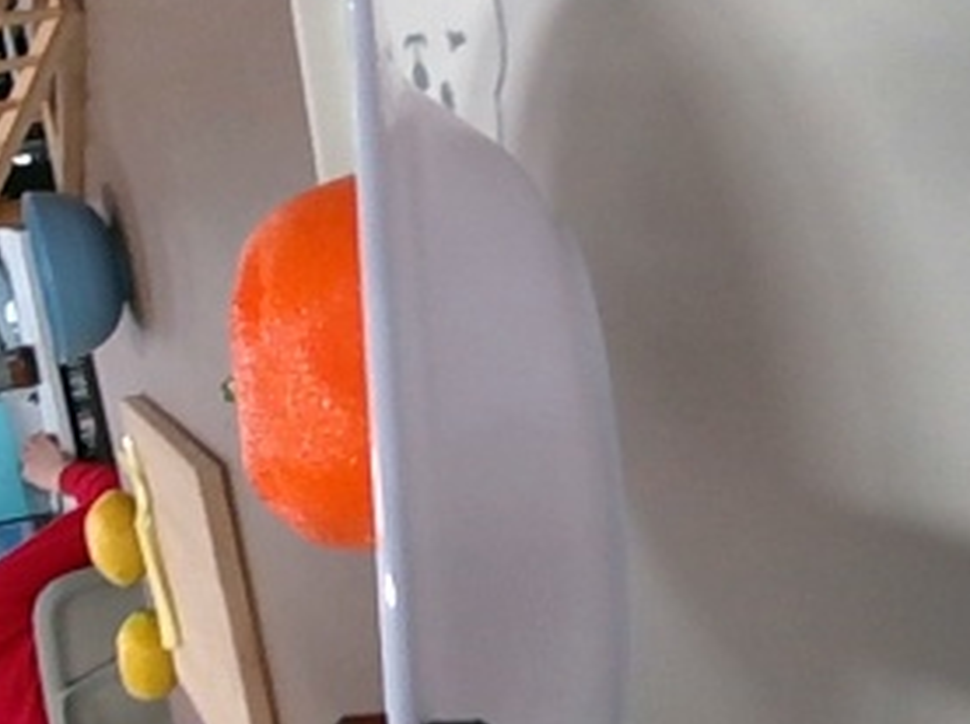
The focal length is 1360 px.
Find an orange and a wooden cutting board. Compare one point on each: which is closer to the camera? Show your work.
Orange: pixel (299, 309), depth: about 23.0 cm
Wooden cutting board: pixel (190, 491), depth: about 84.8 cm
Depths: 23.0 < 84.8
Answer: orange
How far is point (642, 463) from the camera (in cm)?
29.6
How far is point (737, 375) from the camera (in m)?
0.255
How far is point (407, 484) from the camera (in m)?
0.163
